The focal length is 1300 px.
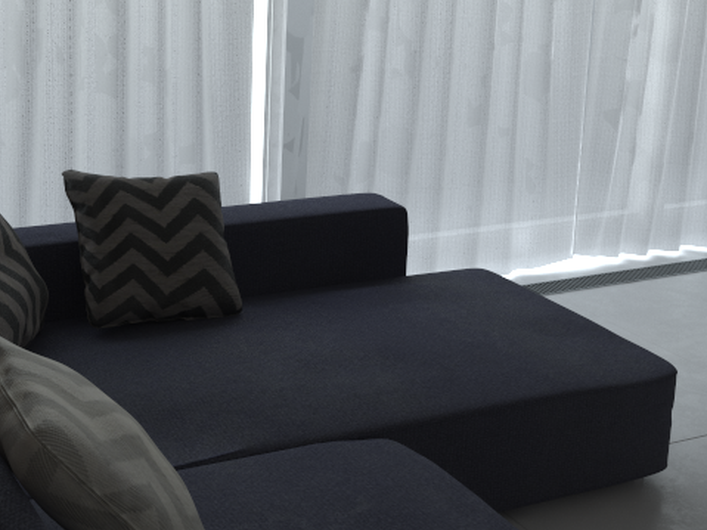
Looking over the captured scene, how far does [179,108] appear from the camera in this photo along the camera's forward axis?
3.96 metres

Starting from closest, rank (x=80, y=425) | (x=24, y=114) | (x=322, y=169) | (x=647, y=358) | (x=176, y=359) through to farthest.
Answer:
(x=80, y=425) < (x=176, y=359) < (x=647, y=358) < (x=24, y=114) < (x=322, y=169)

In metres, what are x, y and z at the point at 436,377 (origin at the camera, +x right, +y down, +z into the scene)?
(0.18, 0.25, 2.98)

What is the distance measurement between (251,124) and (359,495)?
1995mm

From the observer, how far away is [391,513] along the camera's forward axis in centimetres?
238

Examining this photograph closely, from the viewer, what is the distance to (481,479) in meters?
2.94

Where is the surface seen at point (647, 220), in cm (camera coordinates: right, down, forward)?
(109, -17, 496)

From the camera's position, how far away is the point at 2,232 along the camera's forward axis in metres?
2.89

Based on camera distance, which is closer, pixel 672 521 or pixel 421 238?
pixel 672 521

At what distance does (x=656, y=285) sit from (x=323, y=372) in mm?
2108

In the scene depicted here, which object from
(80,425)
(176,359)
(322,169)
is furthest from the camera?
(322,169)

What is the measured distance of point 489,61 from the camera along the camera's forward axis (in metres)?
4.36

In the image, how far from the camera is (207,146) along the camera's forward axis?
4.01 meters

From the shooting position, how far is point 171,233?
10.4 feet

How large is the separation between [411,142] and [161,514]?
8.44 feet

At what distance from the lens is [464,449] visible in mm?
2890

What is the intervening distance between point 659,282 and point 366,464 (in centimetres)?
243

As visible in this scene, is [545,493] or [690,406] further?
[690,406]

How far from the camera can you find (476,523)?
2400 millimetres

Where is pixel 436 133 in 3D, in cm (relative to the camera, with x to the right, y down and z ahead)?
(28, -44, 438)

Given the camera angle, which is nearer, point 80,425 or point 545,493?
point 80,425

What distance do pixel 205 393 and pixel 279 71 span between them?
1.65 meters

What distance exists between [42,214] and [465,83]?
150 cm
